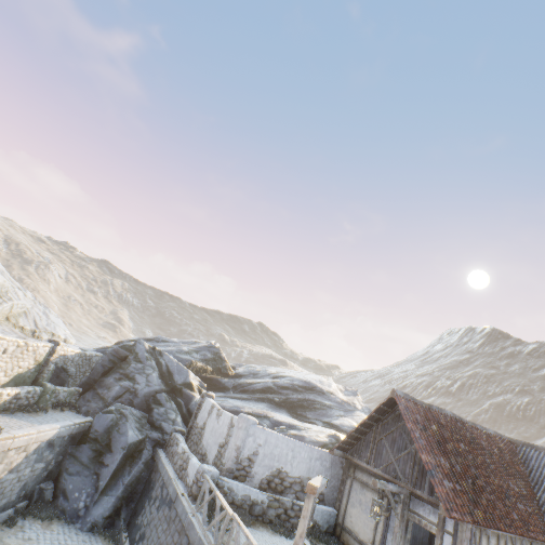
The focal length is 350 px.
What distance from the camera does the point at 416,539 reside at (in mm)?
16482

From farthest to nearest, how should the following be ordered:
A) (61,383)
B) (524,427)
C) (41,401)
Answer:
(524,427) → (61,383) → (41,401)

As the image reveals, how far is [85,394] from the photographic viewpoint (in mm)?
22943

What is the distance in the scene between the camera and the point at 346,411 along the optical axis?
2960 cm

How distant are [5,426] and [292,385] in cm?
2069

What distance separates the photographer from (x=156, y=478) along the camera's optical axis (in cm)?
1770

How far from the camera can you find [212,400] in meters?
19.7

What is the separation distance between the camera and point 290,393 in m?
30.1

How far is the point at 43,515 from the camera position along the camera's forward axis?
16416 millimetres

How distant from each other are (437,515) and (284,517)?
5945mm

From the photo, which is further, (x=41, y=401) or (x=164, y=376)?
(x=164, y=376)

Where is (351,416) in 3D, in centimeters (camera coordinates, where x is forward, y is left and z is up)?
(2873, -665, -1173)

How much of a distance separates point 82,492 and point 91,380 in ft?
24.1

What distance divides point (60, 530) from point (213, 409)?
737 cm

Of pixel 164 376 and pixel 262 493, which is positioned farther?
pixel 164 376

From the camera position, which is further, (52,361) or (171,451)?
(52,361)

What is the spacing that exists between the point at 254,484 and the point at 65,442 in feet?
32.3

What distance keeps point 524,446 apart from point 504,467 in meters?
2.80

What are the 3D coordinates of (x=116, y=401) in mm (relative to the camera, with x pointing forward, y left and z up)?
(20974, 8704, -7255)

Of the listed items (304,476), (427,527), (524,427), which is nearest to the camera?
(427,527)

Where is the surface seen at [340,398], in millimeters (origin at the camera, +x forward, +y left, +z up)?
(31187, -6176, -11115)

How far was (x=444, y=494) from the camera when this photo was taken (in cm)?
1055

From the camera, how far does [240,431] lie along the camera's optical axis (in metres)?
14.9
